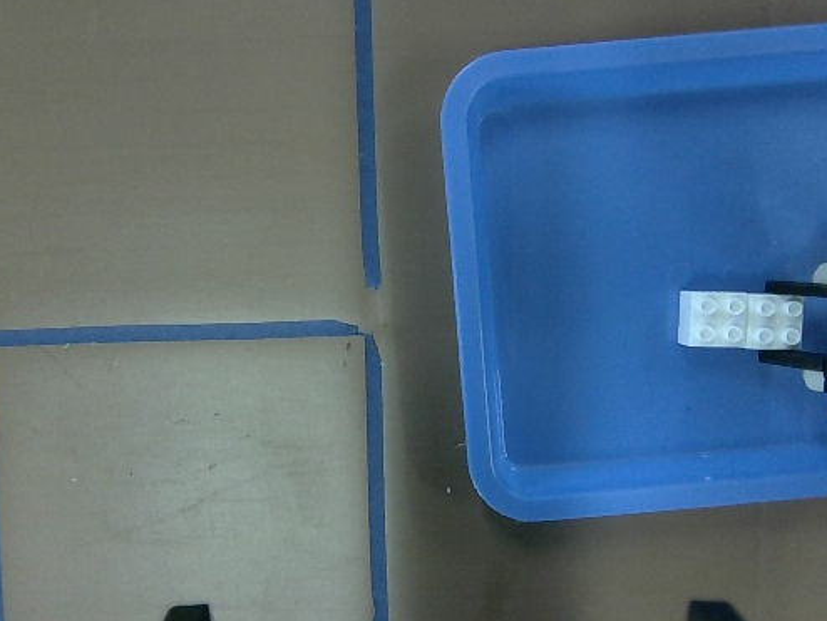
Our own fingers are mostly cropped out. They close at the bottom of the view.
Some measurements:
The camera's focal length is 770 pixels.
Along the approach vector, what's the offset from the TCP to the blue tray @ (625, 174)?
31.4cm
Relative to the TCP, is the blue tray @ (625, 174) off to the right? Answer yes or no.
Yes
